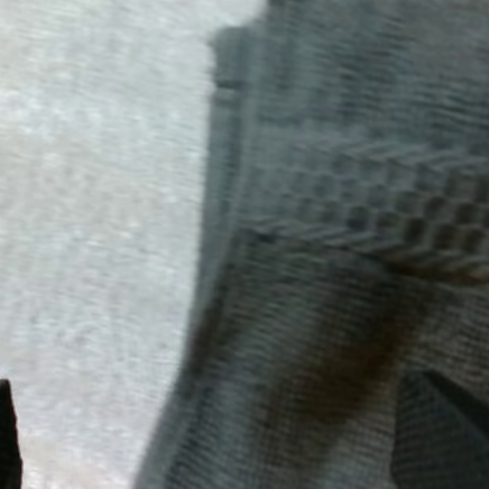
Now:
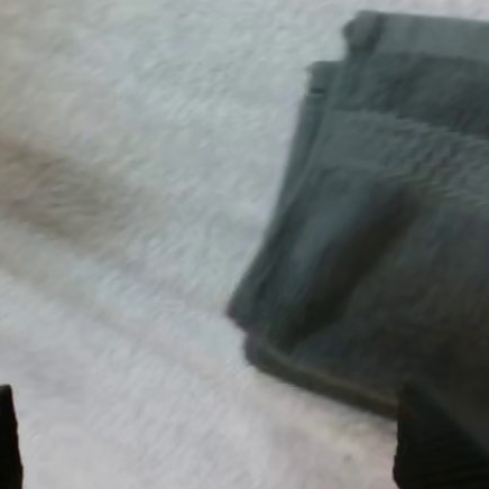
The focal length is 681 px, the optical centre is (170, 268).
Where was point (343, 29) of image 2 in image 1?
out of view
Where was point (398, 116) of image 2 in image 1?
[370, 129]
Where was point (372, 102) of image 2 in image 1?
[321, 106]
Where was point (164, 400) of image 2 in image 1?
out of view
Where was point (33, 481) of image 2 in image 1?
out of view
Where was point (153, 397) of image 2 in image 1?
out of view
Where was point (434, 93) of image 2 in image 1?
[433, 82]
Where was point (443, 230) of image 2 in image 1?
[476, 337]
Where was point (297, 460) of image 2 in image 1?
out of view
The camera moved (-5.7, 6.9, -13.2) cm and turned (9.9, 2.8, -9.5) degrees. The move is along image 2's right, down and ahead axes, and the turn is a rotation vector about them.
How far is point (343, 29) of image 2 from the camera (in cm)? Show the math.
Match in image 1: out of view, so can't triangulate
Depth ≈ 30.9 cm
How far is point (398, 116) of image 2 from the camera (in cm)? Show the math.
Match in image 1: (370, 129)
Lens distortion: small
Corrected for the turn = (370, 129) rotated by (-9.9, -2.8, 9.5) degrees = (342, 280)
Disparity in y = 280 - 116 = 164 px
Pixels from centre = 280 - 268 = 12 px
Depth = (focal length * move down - pixels from centre * move ahead) / disparity = (681 * 6.9 - 12 * (-13.2)) / 164 = (4698.9 - (-158.4)) / 164 = 4857.3 / 164 = 29.6 cm
